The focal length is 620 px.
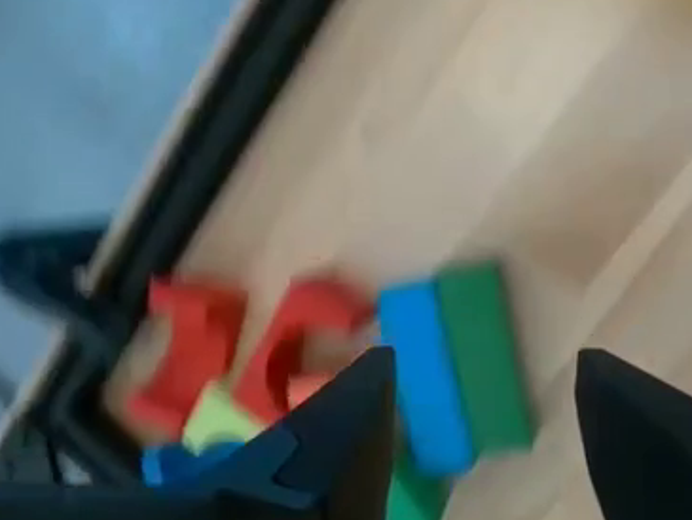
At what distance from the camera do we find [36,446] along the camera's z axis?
303mm

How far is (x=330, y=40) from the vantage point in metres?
0.249

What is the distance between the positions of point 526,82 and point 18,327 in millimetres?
1471

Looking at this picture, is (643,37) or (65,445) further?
(65,445)

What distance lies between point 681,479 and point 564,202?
0.170 metres

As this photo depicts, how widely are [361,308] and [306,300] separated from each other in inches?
0.84

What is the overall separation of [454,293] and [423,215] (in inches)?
1.41

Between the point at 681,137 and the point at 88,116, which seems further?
the point at 88,116

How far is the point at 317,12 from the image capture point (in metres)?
0.244

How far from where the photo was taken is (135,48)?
125.1 centimetres

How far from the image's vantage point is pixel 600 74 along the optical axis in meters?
0.213

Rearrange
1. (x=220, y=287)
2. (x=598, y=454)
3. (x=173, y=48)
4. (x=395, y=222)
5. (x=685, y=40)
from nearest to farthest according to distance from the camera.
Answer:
1. (x=598, y=454)
2. (x=685, y=40)
3. (x=395, y=222)
4. (x=220, y=287)
5. (x=173, y=48)

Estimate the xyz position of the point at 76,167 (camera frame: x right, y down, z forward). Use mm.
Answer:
(-548, -189, 1336)

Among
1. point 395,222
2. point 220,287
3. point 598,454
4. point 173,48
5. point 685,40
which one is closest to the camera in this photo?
point 598,454

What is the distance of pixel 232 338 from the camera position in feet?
0.911

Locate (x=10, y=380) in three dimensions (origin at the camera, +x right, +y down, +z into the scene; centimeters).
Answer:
(-75.5, 27.5, 147.6)

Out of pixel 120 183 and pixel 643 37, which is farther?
pixel 120 183

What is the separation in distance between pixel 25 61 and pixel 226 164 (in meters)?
1.288

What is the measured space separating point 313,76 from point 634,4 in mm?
124

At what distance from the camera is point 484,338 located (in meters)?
0.227

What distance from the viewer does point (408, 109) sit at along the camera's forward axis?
0.241m

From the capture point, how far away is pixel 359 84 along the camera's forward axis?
0.810ft

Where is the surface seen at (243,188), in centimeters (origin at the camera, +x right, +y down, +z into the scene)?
(-4.3, -3.0, 27.1)
